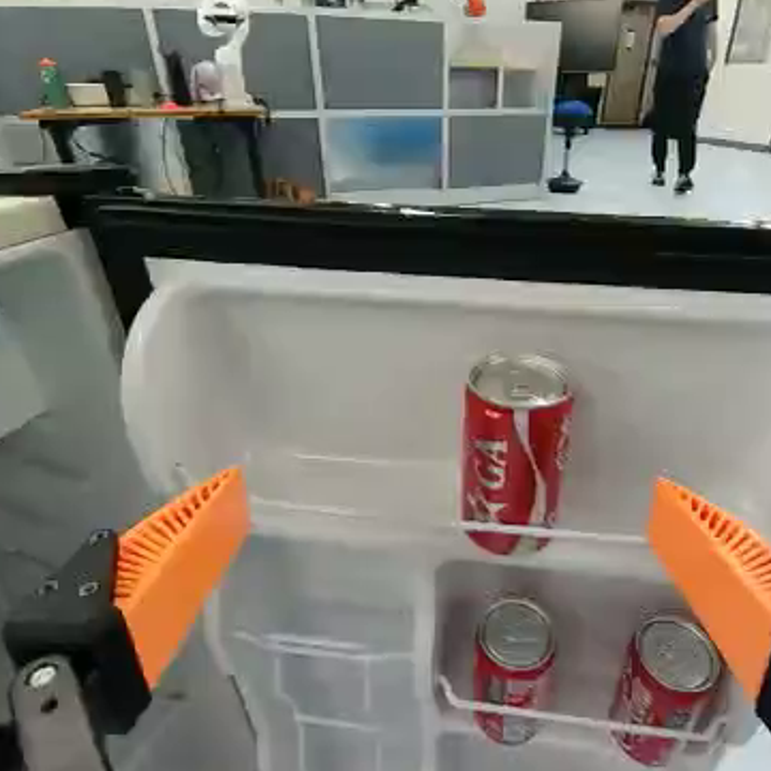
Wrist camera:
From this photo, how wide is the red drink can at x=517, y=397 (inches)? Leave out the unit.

2.0

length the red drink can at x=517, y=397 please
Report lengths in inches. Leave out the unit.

3.6

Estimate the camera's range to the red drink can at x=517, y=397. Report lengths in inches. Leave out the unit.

9.8

